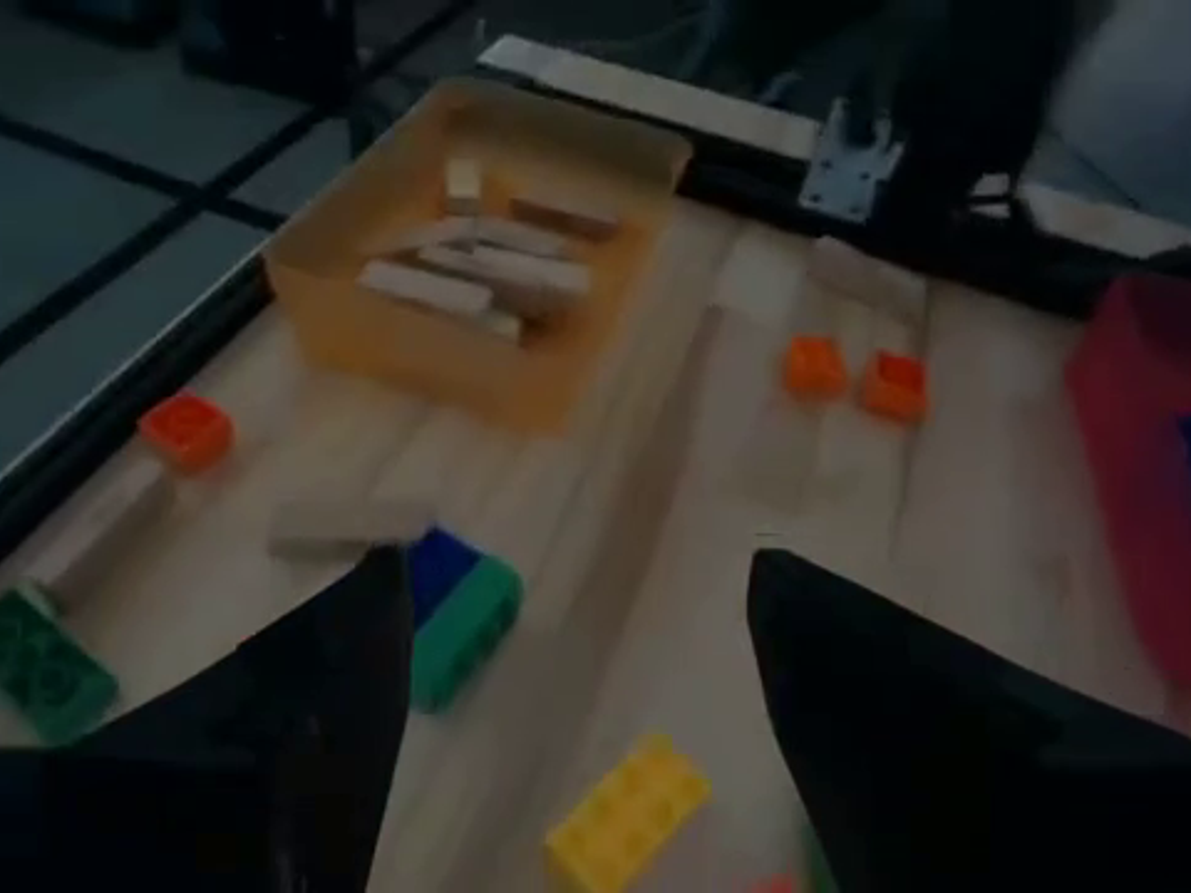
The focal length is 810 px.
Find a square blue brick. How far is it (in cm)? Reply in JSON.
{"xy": [445, 556], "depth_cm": 36.4}
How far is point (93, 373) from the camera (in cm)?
153.8
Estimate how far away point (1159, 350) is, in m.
0.514
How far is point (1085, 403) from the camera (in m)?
0.490
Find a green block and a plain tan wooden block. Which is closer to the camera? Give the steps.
Green block: at (58, 685), depth ~ 31.6 cm
Plain tan wooden block: at (120, 517), depth ~ 36.4 cm
Compare the depths: 31.6 < 36.4
Closer: green block
